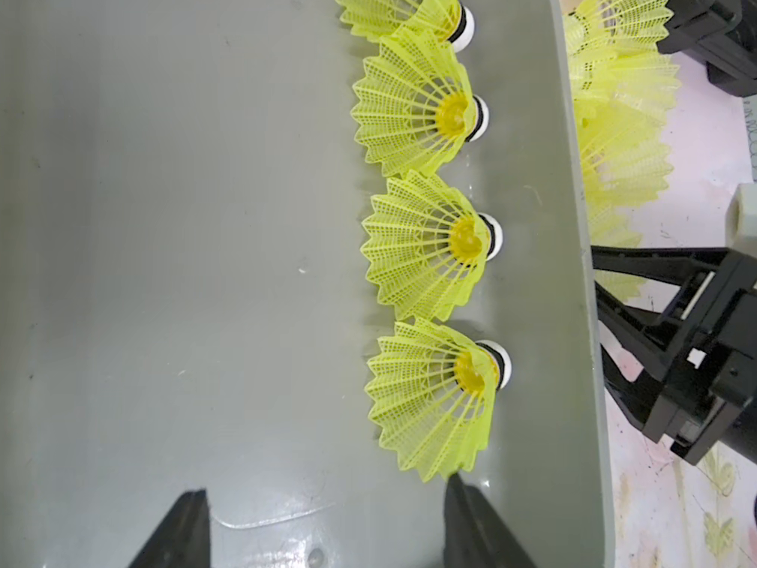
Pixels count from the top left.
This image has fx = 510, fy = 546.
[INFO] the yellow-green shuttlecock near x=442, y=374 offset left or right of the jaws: 0.058 m to the right
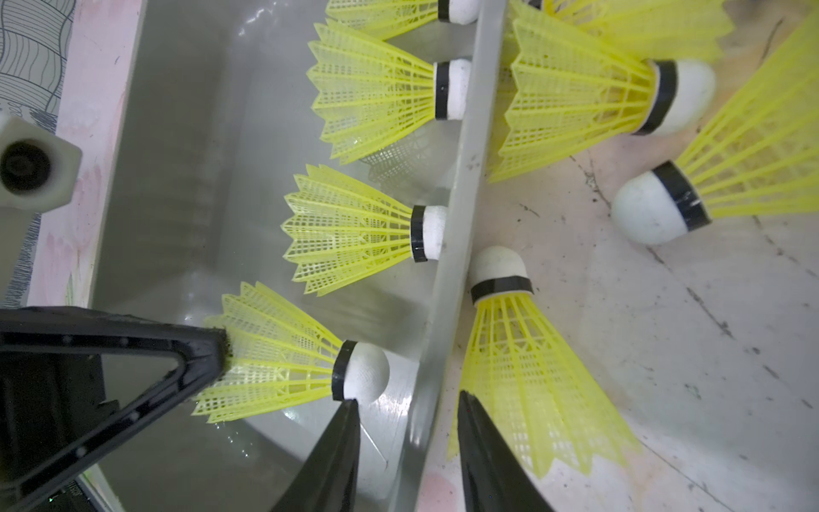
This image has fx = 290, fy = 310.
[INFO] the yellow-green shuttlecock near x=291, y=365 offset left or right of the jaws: 0.051 m to the left
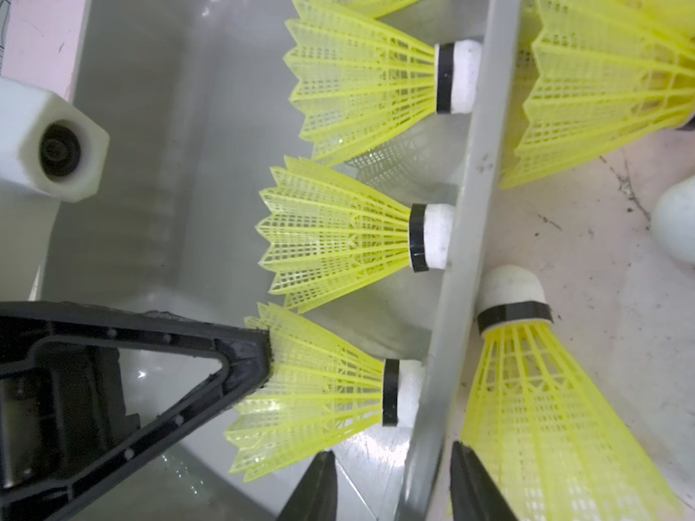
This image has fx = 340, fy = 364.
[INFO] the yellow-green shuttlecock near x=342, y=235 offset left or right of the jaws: 0.019 m to the left
